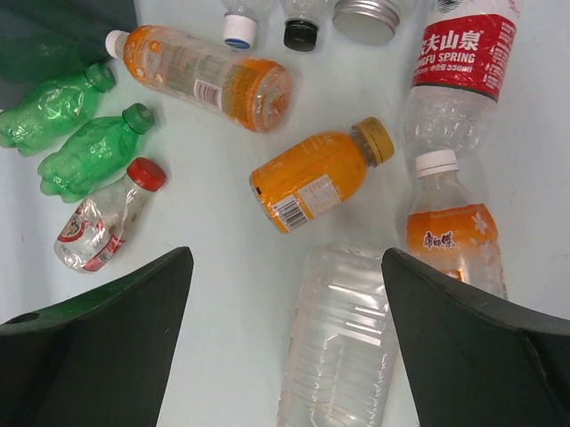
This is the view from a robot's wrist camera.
(1) Which object has the larger distance to the gripper's fingertips, the gold cap at <370, 128> or the stubby orange-filled bottle at <319, 173>?
Solution: the gold cap
(2) Would a person carrying the stubby orange-filled bottle at <319, 173> over to the orange drink bottle at <451, 233> have to move it toward the right or the left side of the photo?
Solution: right
(3) quick one: in the image, would the gold cap at <370, 128> go down or up to get to the orange drink bottle at <451, 233>?
Solution: down
(4) do the fingertips undershoot the orange drink bottle at <451, 233> when the gripper goes 40 mm forward? Reply YES or NO.
Solution: YES
